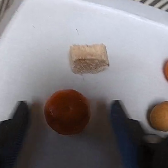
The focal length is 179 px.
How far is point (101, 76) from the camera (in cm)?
15.6
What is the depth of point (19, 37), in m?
0.171
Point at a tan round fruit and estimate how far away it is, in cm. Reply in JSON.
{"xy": [166, 115], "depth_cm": 11.9}
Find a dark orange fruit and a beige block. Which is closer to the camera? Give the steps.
Dark orange fruit: at (66, 111), depth ≈ 11.2 cm
Beige block: at (89, 58), depth ≈ 13.9 cm
Comparison: 11.2 < 13.9
Answer: dark orange fruit
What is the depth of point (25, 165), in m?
0.113
